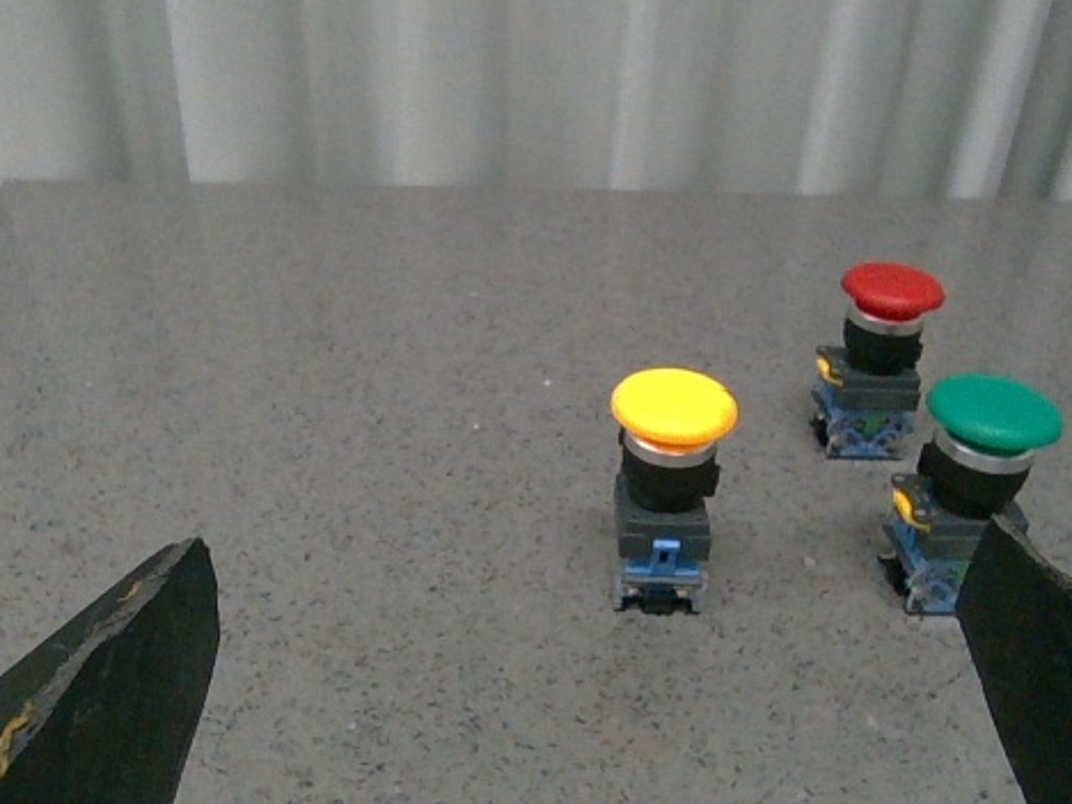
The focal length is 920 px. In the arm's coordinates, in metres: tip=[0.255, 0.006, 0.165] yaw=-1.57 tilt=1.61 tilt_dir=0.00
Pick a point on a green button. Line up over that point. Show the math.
Green button: pixel (990, 459)
Spot straight below the gripper: below the image
Gap right in the image: about 0.143 m
Gap up in the image: about 0.147 m
Image right, in the arm's axes = (cos(yaw), sin(yaw)) = (cos(-1.57), sin(-1.57)) = (0.001, -1.000)
Image up, in the arm's axes = (-sin(yaw), cos(yaw)) = (1.000, 0.001)
Move = gap right * image right + gap up * image up = 0.143 * (0.001, -1.000) + 0.147 * (1.000, 0.001) = (0.147, -0.143) m
New position = tip + move = (0.255, 0.006) + (0.147, -0.143) = (0.402, -0.137) m
Length of the move = sqrt(0.147^2 + (-0.143)^2) = 0.205 m
Lined up already (within 0.02 m)? 0.205 >= 0.02, so no
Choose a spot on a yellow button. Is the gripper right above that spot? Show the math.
Yellow button: pixel (672, 468)
Spot straight below the gripper: below the image
Gap right in the image: about 0.047 m
Gap up in the image: about 0.150 m
Image right, in the arm's axes = (cos(yaw), sin(yaw)) = (cos(-1.57), sin(-1.57)) = (0.001, -1.000)
Image up, in the arm's axes = (-sin(yaw), cos(yaw)) = (1.000, 0.001)
Move = gap right * image right + gap up * image up = 0.047 * (0.001, -1.000) + 0.150 * (1.000, 0.001) = (0.150, -0.047) m
New position = tip + move = (0.255, 0.006) + (0.150, -0.047) = (0.405, -0.041) m
Length of the move = sqrt(0.150^2 + (-0.047)^2) = 0.157 m
Lined up (within 0.02 m)? 0.157 >= 0.02, so no
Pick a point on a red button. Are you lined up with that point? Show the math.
Red button: pixel (889, 337)
Spot straight below the gripper: below the image
Gap right in the image: about 0.148 m
Gap up in the image: about 0.237 m
Image right, in the arm's axes = (cos(yaw), sin(yaw)) = (cos(-1.57), sin(-1.57)) = (0.001, -1.000)
Image up, in the arm's axes = (-sin(yaw), cos(yaw)) = (1.000, 0.001)
Move = gap right * image right + gap up * image up = 0.148 * (0.001, -1.000) + 0.237 * (1.000, 0.001) = (0.237, -0.148) m
New position = tip + move = (0.255, 0.006) + (0.237, -0.148) = (0.492, -0.142) m
Length of the move = sqrt(0.237^2 + (-0.148)^2) = 0.279 m
Lined up (within 0.02 m)? 0.279 >= 0.02, so no
